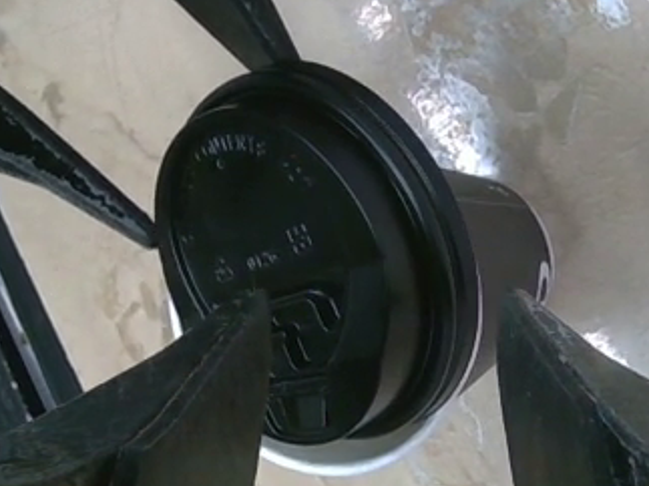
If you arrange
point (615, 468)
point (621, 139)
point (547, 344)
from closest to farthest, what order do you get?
point (615, 468)
point (547, 344)
point (621, 139)

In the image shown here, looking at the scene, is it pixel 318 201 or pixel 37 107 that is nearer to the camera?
pixel 318 201

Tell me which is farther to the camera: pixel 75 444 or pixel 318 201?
pixel 318 201

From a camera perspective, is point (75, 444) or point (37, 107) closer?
point (75, 444)

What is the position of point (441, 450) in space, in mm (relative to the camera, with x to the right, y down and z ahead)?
(45, 79, 302)

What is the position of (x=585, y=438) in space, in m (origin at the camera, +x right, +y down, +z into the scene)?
(0.027, 0.020, 0.081)

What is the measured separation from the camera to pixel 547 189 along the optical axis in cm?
27.2

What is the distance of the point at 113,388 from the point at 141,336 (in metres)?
0.298

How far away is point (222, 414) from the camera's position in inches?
4.26

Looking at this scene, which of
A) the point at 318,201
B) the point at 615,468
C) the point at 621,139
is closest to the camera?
the point at 615,468

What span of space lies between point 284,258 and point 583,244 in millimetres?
139

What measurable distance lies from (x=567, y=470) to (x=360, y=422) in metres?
0.078

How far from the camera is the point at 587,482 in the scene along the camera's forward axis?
0.080m

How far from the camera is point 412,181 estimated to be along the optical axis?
0.521 feet

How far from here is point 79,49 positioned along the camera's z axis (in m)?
0.403

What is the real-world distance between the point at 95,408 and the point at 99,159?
0.324m

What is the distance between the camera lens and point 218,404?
105 millimetres

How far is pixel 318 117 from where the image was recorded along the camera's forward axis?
0.543 ft

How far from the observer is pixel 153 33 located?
374mm

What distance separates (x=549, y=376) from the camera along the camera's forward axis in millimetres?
99

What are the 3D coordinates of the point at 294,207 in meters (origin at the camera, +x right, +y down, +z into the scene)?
(-0.006, -0.007, 0.164)

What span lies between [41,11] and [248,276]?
0.996 ft
